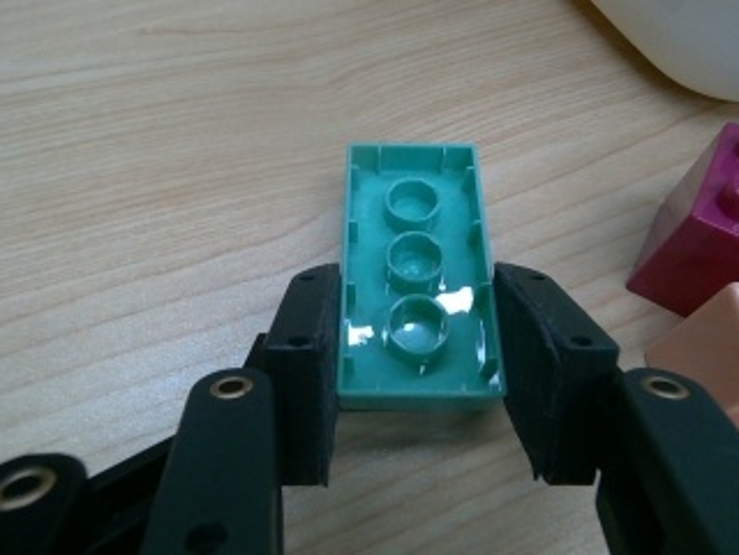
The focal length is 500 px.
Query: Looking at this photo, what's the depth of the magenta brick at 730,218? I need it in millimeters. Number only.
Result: 96
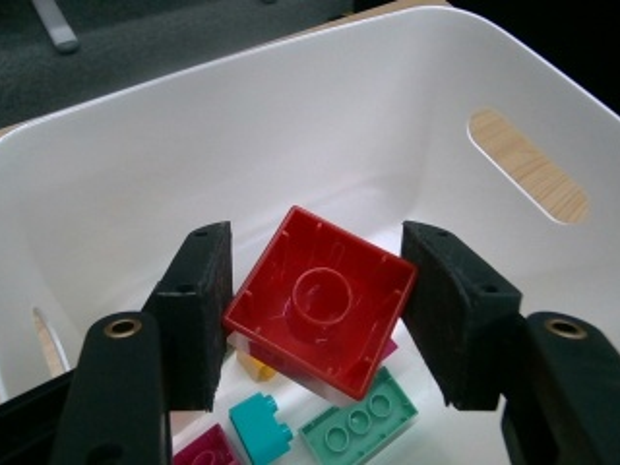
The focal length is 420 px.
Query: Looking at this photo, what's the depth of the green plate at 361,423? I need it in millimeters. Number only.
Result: 239
